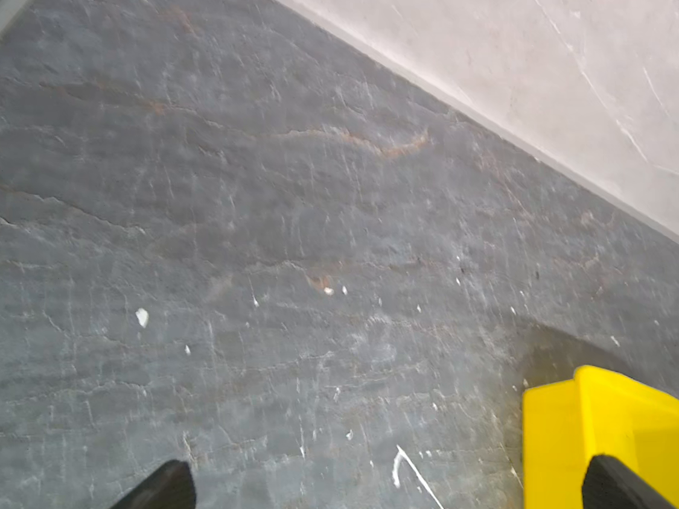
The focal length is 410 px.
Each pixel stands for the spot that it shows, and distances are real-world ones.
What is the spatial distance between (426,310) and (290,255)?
0.129 m

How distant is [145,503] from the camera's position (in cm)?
8.4

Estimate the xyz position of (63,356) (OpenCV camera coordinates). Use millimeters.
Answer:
(-157, 55, 256)

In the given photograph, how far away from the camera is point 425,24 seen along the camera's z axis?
0.444m

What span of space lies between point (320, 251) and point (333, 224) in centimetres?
2.9

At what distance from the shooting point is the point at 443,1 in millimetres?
421

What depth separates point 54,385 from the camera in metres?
0.249

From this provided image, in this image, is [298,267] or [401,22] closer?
[298,267]

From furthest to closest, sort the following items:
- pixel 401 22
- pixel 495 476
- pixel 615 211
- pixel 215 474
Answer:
pixel 615 211 → pixel 401 22 → pixel 495 476 → pixel 215 474

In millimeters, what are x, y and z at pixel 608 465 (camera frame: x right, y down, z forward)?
(59, 44, 82)

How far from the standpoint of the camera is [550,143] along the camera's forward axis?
21.31 inches

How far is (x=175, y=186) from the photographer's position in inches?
12.55

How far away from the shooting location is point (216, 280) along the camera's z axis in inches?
11.93

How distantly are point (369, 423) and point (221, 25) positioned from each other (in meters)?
0.355

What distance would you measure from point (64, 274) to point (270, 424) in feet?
0.506

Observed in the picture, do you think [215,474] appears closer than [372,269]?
Yes

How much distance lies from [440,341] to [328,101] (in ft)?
0.799

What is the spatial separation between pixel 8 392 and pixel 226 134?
0.215 meters

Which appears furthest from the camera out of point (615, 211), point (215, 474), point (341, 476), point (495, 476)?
point (615, 211)

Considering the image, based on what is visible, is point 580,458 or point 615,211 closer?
point 580,458

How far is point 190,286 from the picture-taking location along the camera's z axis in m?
0.295

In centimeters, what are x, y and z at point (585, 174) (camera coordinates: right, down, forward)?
(37.3, -11.4, 57.5)

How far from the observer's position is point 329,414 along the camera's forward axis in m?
0.295
